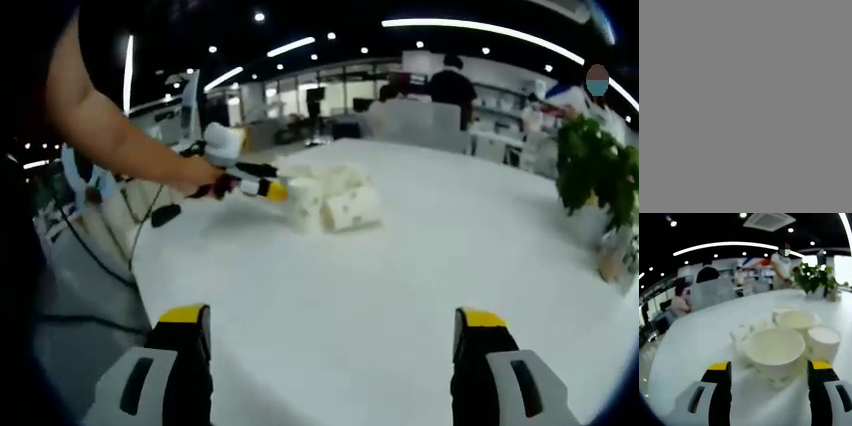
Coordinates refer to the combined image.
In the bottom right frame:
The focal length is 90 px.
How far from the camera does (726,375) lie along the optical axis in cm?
8.3

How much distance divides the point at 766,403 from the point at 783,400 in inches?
1.03

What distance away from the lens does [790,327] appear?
0.13 meters

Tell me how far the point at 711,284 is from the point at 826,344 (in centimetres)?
96.0

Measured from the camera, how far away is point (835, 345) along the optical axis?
7.5cm

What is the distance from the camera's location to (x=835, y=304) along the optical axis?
40.8 cm

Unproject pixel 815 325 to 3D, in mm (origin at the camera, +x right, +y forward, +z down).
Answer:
(113, 123, 9)

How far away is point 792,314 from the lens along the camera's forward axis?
0.17 meters

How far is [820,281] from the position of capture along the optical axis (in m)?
0.47

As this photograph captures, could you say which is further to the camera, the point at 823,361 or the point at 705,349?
the point at 705,349

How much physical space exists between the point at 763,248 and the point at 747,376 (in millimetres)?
6376

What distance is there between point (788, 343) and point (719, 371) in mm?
84

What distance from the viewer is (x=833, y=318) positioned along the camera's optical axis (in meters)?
0.27

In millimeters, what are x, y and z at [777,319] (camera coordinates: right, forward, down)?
(57, 165, 0)

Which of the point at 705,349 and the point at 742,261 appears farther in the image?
the point at 742,261

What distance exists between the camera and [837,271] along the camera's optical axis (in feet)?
8.45

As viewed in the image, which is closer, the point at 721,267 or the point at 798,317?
the point at 798,317
